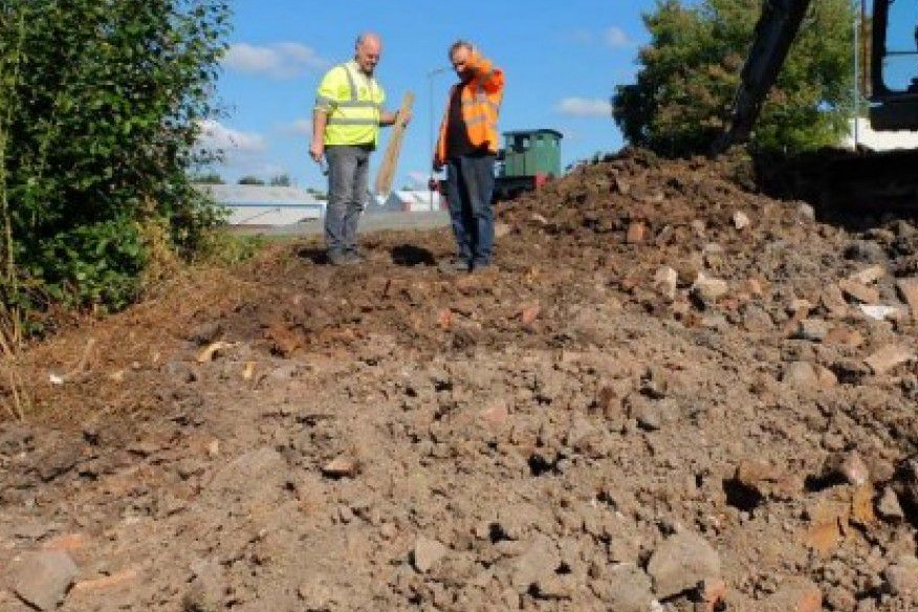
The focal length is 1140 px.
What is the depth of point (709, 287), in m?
7.016
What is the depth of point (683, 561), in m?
3.992
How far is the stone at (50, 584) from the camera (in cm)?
409.8
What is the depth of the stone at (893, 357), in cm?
581.1
